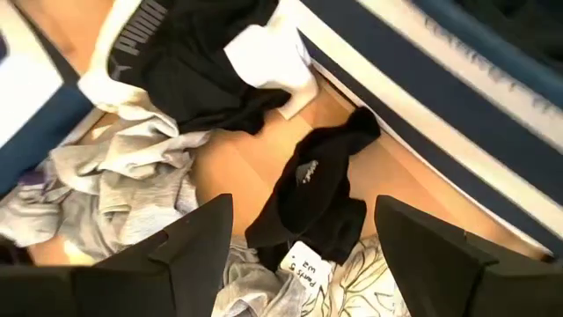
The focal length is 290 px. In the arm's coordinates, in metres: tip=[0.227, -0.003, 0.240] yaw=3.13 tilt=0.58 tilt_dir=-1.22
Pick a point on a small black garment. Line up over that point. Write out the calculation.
Small black garment: at (311, 214)
Going straight down, the gripper lands at: (333, 211)
Error right in the image ≈ -0.019 m
Error up in the image ≈ -0.004 m
Image right, in the arm's axes = (cos(yaw), sin(yaw)) = (cos(3.13), sin(3.13)) = (-1.000, 0.012)
Image up, in the arm's axes = (-sin(yaw), cos(yaw)) = (-0.012, -1.000)
Move = error right · image right + error up · image up = -0.019 · (-1.000, 0.012) + (-0.004) · (-0.012, -1.000) = (0.019, 0.004) m
Target = tip + move = (0.227, -0.003) + (0.019, 0.004) = (0.246, 0.001) m
Distance to move = √(0.019² + 0.004²) = 0.019 m
Lined up already (within 0.02 m)? 0.019 < 0.02, so yes
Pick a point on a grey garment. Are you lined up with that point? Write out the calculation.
Grey garment: at (262, 302)
Going straight down, the gripper lands at: (333, 211)
Error right in the image ≈ -0.075 m
Error up in the image ≈ -0.094 m
Image right, in the arm's axes = (cos(yaw), sin(yaw)) = (cos(3.13), sin(3.13)) = (-1.000, 0.012)
Image up, in the arm's axes = (-sin(yaw), cos(yaw)) = (-0.012, -1.000)
Move = error right · image right + error up · image up = -0.075 · (-1.000, 0.012) + (-0.094) · (-0.012, -1.000) = (0.076, 0.093) m
Target = tip + move = (0.227, -0.003) + (0.076, 0.093) = (0.303, 0.090) m
Distance to move = √(0.076² + 0.093²) = 0.120 m
Lined up (within 0.02 m)? 0.120 ≥ 0.02, so no
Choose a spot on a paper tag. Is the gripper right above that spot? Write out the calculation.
Paper tag: at (303, 263)
Going straight down, the gripper lands at: (333, 211)
Error right in the image ≈ -0.034 m
Error up in the image ≈ -0.057 m
Image right, in the arm's axes = (cos(yaw), sin(yaw)) = (cos(3.13), sin(3.13)) = (-1.000, 0.012)
Image up, in the arm's axes = (-sin(yaw), cos(yaw)) = (-0.012, -1.000)
Move = error right · image right + error up · image up = -0.034 · (-1.000, 0.012) + (-0.057) · (-0.012, -1.000) = (0.035, 0.057) m
Target = tip + move = (0.227, -0.003) + (0.035, 0.057) = (0.262, 0.054) m
Distance to move = √(0.035² + 0.057²) = 0.067 m
Lined up (within 0.02 m)? 0.067 ≥ 0.02, so no
